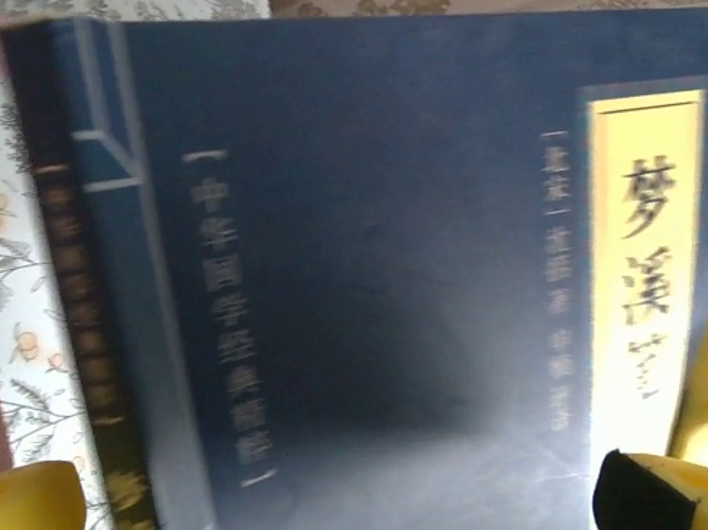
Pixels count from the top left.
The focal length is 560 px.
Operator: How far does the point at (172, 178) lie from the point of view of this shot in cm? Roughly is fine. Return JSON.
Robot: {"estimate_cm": 7}
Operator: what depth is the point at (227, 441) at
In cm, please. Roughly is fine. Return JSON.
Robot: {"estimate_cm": 8}
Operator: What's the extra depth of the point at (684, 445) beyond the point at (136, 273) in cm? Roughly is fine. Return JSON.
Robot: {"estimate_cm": 6}
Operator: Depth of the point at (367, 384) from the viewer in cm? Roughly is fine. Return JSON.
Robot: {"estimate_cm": 9}
